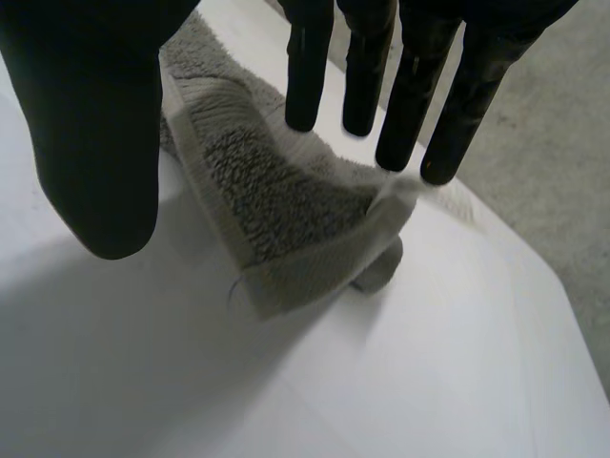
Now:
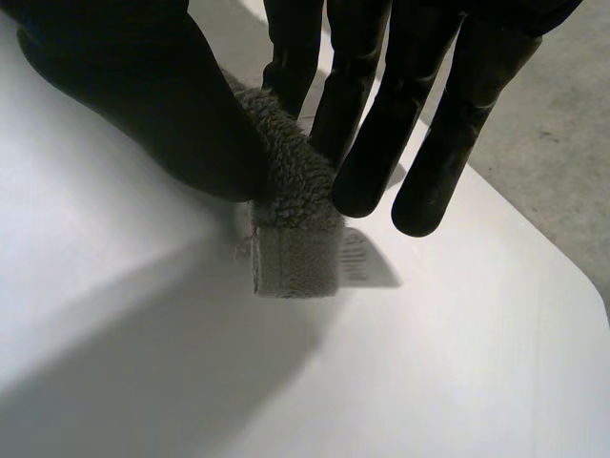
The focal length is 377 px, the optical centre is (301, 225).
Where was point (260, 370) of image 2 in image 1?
[212, 378]
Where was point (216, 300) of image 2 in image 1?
[148, 283]
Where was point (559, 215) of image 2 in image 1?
[518, 201]
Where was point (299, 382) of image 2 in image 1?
[267, 390]
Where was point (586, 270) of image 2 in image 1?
[545, 256]
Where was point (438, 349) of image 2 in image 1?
[427, 339]
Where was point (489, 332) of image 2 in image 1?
[474, 318]
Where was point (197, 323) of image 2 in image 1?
[118, 316]
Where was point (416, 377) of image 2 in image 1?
[408, 373]
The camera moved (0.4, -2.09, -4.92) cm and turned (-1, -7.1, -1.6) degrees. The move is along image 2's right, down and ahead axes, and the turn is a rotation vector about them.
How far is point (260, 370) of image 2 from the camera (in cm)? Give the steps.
Same point in image 1: (212, 378)
Lens distortion: small
With the camera's turn undone = (212, 378) rotated by (1, 7.1, 1.6) degrees = (257, 365)
Shift in y = 365 - 370 = -5 px, too small to triangulate
Estimated depth ≈ 18.6 cm
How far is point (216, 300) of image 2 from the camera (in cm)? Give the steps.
Same point in image 1: (148, 283)
Lens distortion: small
With the camera's turn undone = (148, 283) rotated by (1, 7.1, 1.6) degrees = (199, 271)
Shift in y = 271 - 300 = -29 px
Pixels from centre = 271 - 225 = 46 px
Depth = (focal length · move down - pixels from centre · move ahead) / shift = (377 · (-2.09) - 46 · (-4.92)) / (-29) = (-787.93 - (-226.32)) / (-29) = -561.61 / (-29) = 19.4 cm
